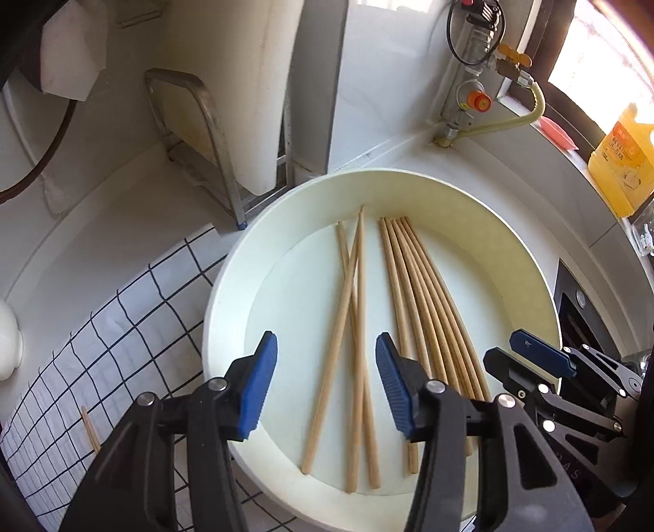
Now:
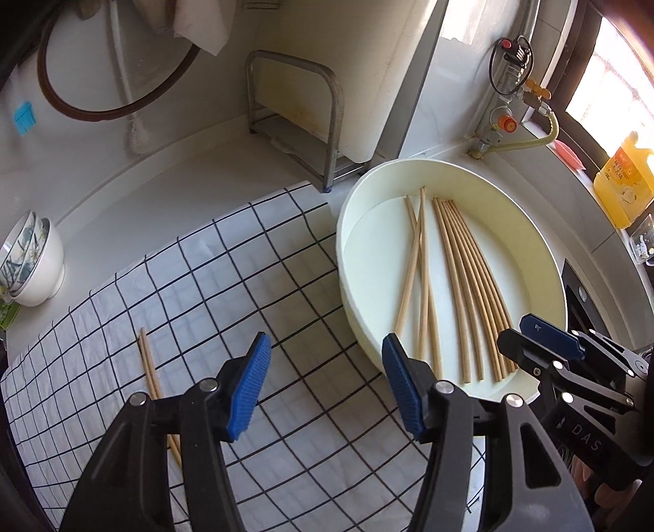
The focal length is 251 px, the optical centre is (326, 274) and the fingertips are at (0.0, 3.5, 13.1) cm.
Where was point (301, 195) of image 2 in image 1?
[201, 247]
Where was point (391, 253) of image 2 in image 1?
[313, 309]
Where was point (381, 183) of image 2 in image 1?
[295, 215]
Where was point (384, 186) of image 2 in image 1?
[301, 218]
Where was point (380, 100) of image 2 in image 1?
[261, 103]
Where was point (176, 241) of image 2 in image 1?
[89, 318]
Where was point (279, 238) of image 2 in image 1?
[183, 305]
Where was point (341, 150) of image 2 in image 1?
[239, 180]
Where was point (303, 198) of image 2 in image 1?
[203, 250]
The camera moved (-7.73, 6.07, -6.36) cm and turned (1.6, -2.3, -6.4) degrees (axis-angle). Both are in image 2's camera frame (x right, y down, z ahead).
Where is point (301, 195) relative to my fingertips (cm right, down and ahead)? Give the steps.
Same point in image 1: (201, 247)
Lens distortion: too large to triangulate
Depth by eye ≈ 28.8 cm
Right of the camera ≈ -2.9 cm
Down from the camera ≈ -9.4 cm
Offset = (right, down, depth) − fingertips = (-2.9, -9.4, 28.8) − (0.0, 3.5, 13.1) = (-2.9, -12.9, 15.7) cm
Between the fingers? no
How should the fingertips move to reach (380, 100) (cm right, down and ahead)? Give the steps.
Same point in image 1: (261, 103)
Lens distortion: too large to triangulate
Depth by eye ≈ 19.9 cm
Right of the camera ≈ 5.3 cm
Down from the camera ≈ -17.1 cm
Offset = (right, down, depth) − fingertips = (5.3, -17.1, 19.9) − (0.0, 3.5, 13.1) = (5.3, -20.6, 6.8) cm
Between the fingers? no
